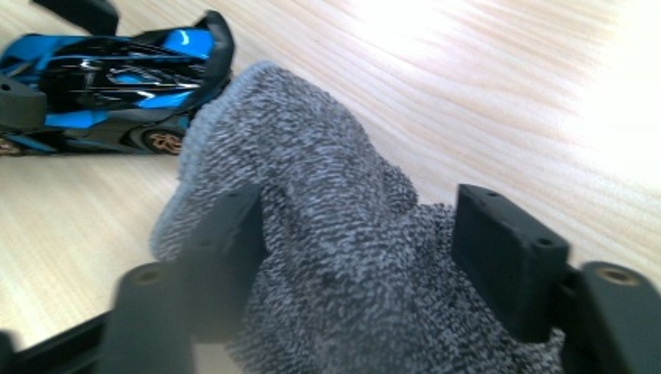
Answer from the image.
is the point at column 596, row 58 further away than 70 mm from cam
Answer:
yes
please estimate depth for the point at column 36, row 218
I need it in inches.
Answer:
The depth is 6.2 in.
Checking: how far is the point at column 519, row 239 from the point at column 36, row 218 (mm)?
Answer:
roughly 197 mm
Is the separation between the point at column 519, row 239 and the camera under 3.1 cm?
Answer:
no
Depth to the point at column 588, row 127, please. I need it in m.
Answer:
It's about 0.162 m away.
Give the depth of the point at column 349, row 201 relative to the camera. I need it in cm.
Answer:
Close to 8.6 cm.
